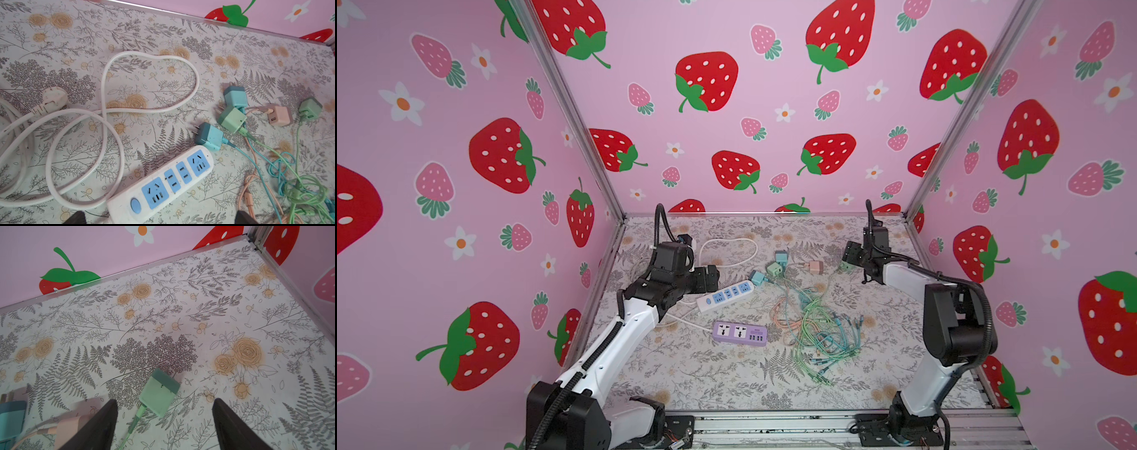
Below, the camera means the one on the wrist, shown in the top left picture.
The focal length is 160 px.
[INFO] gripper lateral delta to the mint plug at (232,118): right 5.5in
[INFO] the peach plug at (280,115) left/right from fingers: right 10.6in
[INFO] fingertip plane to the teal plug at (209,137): 7.6in
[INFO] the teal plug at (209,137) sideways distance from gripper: right 3.5in
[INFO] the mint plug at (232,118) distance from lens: 12.3in
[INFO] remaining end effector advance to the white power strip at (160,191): 4.4in
